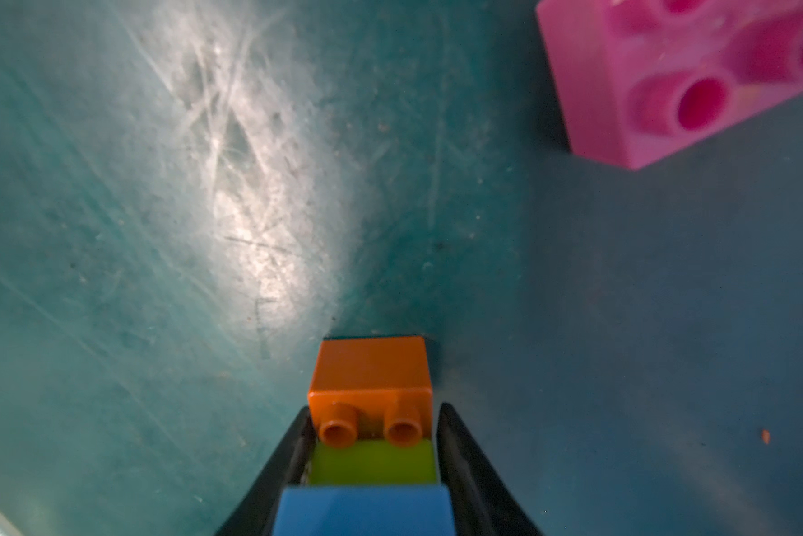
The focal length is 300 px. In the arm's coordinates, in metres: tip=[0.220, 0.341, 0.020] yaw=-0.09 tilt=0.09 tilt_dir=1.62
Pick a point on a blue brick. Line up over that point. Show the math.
Blue brick: at (364, 514)
Going straight down, the gripper lands at: (382, 410)
Error right in the picture: about -0.005 m
Error up in the picture: about 0.020 m (measured parallel to the ground, though from here the point appears below the landing spot)
Picture right, in the arm's axes = (cos(yaw), sin(yaw)) = (cos(-0.09), sin(-0.09)) = (0.996, -0.090)
Picture up, in the arm's axes = (-sin(yaw), cos(yaw)) = (0.090, 0.996)
Move = error right * picture right + error up * picture up = -0.005 * (0.996, -0.090) + 0.020 * (0.090, 0.996) = (-0.003, 0.020) m
New position = tip + move = (0.220, 0.341) + (-0.003, 0.020) = (0.217, 0.361) m
Length of the move = sqrt((-0.003)^2 + 0.020^2) = 0.02022 m
Lined up to begin with (within 0.02 m)? 0.02022 >= 0.02, so no
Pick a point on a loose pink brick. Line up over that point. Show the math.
Loose pink brick: at (668, 84)
Going straight down, the gripper lands at: (382, 410)
Error right in the picture: about 0.044 m
Error up in the picture: about 0.089 m
Picture right, in the arm's axes = (cos(yaw), sin(yaw)) = (cos(-0.09), sin(-0.09)) = (0.996, -0.090)
Picture up, in the arm's axes = (-sin(yaw), cos(yaw)) = (0.090, 0.996)
Move = error right * picture right + error up * picture up = 0.044 * (0.996, -0.090) + 0.089 * (0.090, 0.996) = (0.052, 0.085) m
New position = tip + move = (0.220, 0.341) + (0.052, 0.085) = (0.272, 0.426) m
Length of the move = sqrt(0.052^2 + 0.085^2) = 0.100 m
Lined up to begin with (within 0.02 m)? 0.100 >= 0.02, so no
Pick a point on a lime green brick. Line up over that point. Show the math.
Lime green brick: at (373, 466)
Going straight down, the gripper lands at: (382, 410)
Error right in the picture: about -0.003 m
Error up in the picture: about 0.011 m (measured parallel to the ground, though from here the point appears below the landing spot)
Picture right, in the arm's axes = (cos(yaw), sin(yaw)) = (cos(-0.09), sin(-0.09)) = (0.996, -0.090)
Picture up, in the arm's axes = (-sin(yaw), cos(yaw)) = (0.090, 0.996)
Move = error right * picture right + error up * picture up = -0.003 * (0.996, -0.090) + 0.011 * (0.090, 0.996) = (-0.002, 0.011) m
New position = tip + move = (0.220, 0.341) + (-0.002, 0.011) = (0.218, 0.352) m
Length of the move = sqrt((-0.002)^2 + 0.011^2) = 0.011 m
Lined up to begin with (within 0.02 m)? 0.011 < 0.02, so yes
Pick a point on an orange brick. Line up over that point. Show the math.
Orange brick: at (370, 371)
Going straight down, the gripper lands at: (382, 410)
Error right in the picture: about -0.004 m
Error up in the picture: about 0.028 m
Picture right, in the arm's axes = (cos(yaw), sin(yaw)) = (cos(-0.09), sin(-0.09)) = (0.996, -0.090)
Picture up, in the arm's axes = (-sin(yaw), cos(yaw)) = (0.090, 0.996)
Move = error right * picture right + error up * picture up = -0.004 * (0.996, -0.090) + 0.028 * (0.090, 0.996) = (-0.001, 0.028) m
New position = tip + move = (0.220, 0.341) + (-0.001, 0.028) = (0.219, 0.369) m
Length of the move = sqrt((-0.001)^2 + 0.028^2) = 0.028 m
Lined up to begin with (within 0.02 m)? 0.028 >= 0.02, so no
